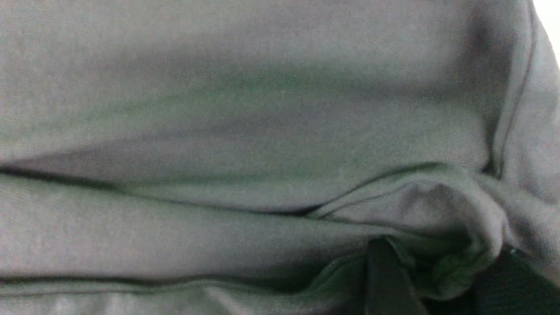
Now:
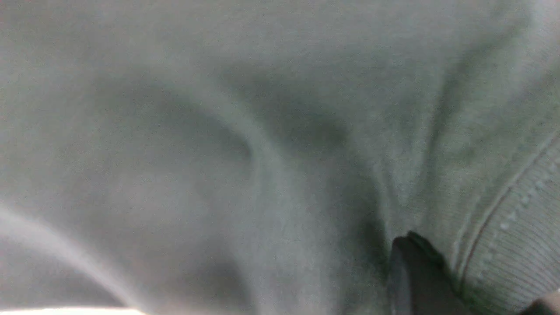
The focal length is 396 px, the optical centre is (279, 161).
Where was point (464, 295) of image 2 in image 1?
on the gripper
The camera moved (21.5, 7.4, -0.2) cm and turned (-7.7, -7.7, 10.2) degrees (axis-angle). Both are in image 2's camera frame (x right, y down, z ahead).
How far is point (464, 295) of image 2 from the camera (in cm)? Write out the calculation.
Same point in image 1: it moves with the camera, so can't triangulate
Depth ≈ 10.6 cm
